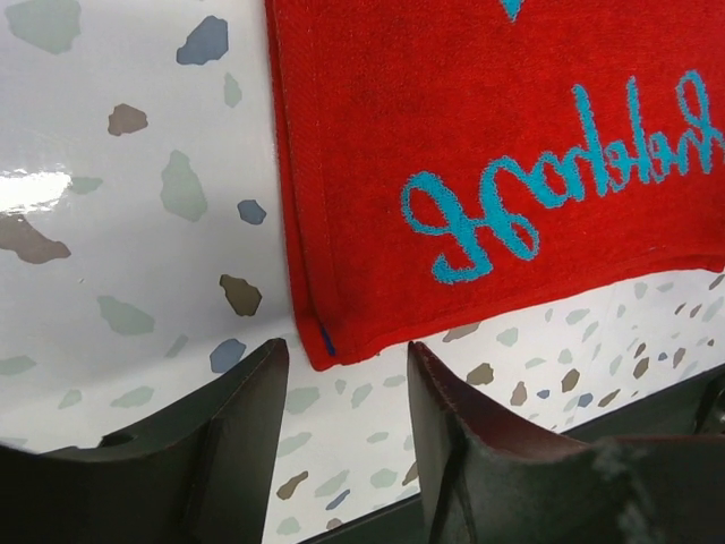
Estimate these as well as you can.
Input: Point (412, 67) and point (192, 438): which one is nearer to the camera?
Output: Point (192, 438).
Input: Estimate how far point (664, 235) lies from point (446, 309) in the physical scene. Round it.
Output: 13 centimetres.
Input: Which of point (402, 264) or point (664, 235) is the shorter distance from the camera?
Output: Point (402, 264).
Input: between point (446, 309) and point (67, 350) which is further from camera
Output: Point (446, 309).
Input: If I'm looking through this camera, how far away is point (495, 183)? Round it.
Output: 17 centimetres.
